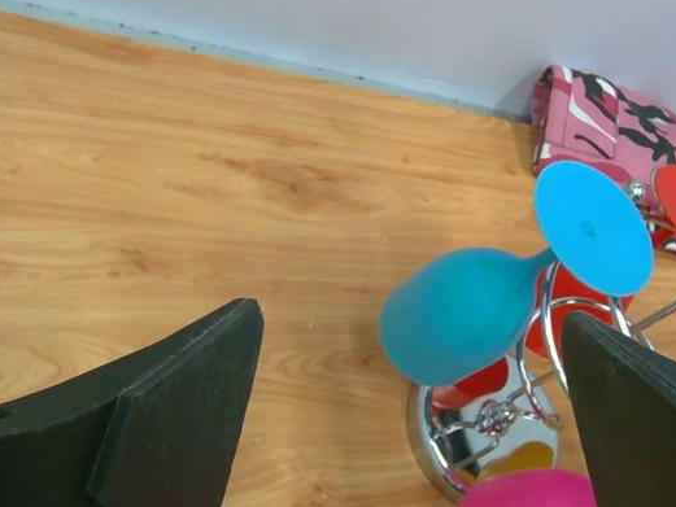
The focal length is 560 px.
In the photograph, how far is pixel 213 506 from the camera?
120mm

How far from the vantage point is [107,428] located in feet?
0.26

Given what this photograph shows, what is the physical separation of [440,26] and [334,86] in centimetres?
14.0

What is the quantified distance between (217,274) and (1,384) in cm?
15.9

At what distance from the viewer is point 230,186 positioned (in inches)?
20.41

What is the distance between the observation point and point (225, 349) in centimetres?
12.4

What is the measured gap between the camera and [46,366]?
1.302 feet

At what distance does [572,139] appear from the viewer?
2.189 ft

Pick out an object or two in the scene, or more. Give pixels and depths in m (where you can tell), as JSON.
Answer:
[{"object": "chrome wine glass rack", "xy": [462, 442]}, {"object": "folded pink camouflage cloth", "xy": [616, 125], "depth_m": 0.676}, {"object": "blue wine glass", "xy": [467, 311]}]

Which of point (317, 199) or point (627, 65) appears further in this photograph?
point (627, 65)

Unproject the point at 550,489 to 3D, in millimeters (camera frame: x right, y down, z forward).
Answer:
(128, 142, 323)

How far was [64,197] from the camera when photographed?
45.9 cm

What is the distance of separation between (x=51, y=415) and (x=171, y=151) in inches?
18.31

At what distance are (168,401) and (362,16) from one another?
584 millimetres

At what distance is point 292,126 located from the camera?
1.903 ft

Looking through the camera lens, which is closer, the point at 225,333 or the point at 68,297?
the point at 225,333

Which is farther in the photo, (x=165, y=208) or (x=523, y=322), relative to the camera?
(x=165, y=208)

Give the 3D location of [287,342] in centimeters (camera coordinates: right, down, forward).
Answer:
(-3.9, 7.2, 46.2)
